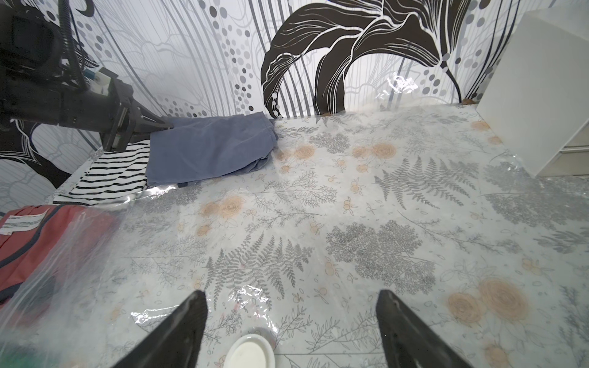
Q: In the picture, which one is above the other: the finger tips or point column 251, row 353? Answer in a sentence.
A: In the picture, the finger tips are above point column 251, row 353.
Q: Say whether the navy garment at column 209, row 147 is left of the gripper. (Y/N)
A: Y
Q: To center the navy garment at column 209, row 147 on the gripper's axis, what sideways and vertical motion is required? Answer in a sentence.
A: To center the navy garment at column 209, row 147 on the tool axis, the gripper moves 16.9 cm to the left and 3.7 cm down.
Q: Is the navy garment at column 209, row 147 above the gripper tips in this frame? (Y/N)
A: Y.
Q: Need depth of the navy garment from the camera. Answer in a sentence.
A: The navy garment appears at a camera distance of 41.8 cm.
